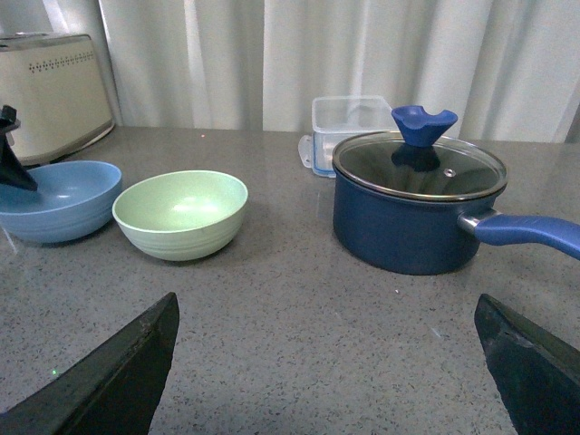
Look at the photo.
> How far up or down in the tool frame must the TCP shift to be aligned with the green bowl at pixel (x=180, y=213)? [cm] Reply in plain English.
The TCP, moving up or down in the gripper's own frame to center on the green bowl at pixel (x=180, y=213), needs to go 13.2 cm down.
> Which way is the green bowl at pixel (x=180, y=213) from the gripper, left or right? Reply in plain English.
The side of the gripper that the green bowl at pixel (x=180, y=213) is on is the left.
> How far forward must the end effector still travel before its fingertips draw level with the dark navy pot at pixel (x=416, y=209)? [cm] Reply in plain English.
The remaining forward travel before the fingers are even with the dark navy pot at pixel (x=416, y=209) is 19.2 cm.
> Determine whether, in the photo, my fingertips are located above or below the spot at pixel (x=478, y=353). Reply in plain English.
The fingertips appear above the spot at pixel (x=478, y=353) in the photo.
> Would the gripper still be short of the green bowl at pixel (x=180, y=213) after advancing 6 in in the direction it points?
yes
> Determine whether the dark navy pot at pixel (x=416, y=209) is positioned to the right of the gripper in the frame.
yes
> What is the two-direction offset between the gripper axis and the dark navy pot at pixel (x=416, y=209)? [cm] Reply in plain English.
The alignment correction needed for the dark navy pot at pixel (x=416, y=209) in the end effector's frame is 9.7 cm right and 7.3 cm down.
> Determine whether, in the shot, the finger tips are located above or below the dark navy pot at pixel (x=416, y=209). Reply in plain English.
In the shot, the finger tips are below the dark navy pot at pixel (x=416, y=209).
